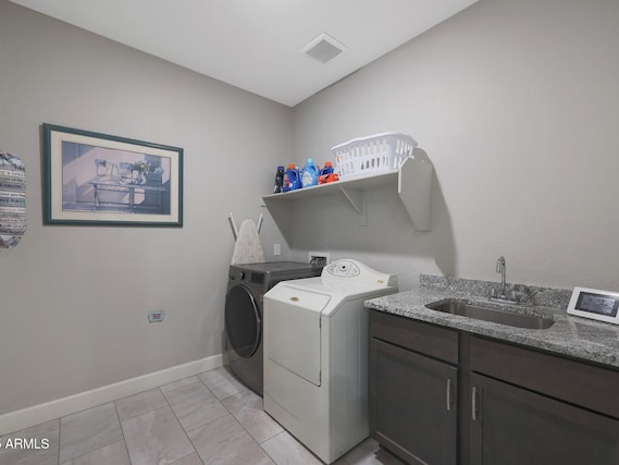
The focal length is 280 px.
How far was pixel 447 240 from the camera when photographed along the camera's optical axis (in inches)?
71.2

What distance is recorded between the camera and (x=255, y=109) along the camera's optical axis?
285cm

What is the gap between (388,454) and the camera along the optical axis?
5.09 ft

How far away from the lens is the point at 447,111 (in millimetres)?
1810

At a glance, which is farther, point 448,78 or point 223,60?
point 223,60

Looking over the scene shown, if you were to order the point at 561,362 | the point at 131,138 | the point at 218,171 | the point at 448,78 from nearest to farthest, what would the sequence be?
the point at 561,362, the point at 448,78, the point at 131,138, the point at 218,171

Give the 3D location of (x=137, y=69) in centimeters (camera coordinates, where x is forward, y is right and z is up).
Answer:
(221, -130, 124)

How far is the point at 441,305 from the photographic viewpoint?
61.9 inches

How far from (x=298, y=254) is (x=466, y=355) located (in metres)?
2.06

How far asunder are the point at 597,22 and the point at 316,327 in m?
2.01

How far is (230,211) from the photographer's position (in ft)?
8.81

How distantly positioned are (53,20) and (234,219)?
1769 mm

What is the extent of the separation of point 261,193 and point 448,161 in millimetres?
1769

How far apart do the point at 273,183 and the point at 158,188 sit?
43.4 inches

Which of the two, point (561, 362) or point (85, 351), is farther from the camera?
point (85, 351)

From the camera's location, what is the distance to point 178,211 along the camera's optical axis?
7.83 ft

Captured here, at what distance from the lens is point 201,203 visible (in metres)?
2.53

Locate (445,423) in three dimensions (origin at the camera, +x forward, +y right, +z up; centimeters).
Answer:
(119, 58, -81)

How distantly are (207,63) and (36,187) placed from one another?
1.50 m

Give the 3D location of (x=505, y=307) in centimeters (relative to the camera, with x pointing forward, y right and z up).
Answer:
(143, 101, -39)

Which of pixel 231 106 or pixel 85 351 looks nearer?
pixel 85 351

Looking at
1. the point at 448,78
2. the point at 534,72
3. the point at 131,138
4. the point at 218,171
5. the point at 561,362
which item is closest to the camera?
the point at 561,362

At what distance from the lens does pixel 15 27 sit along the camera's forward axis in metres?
1.79
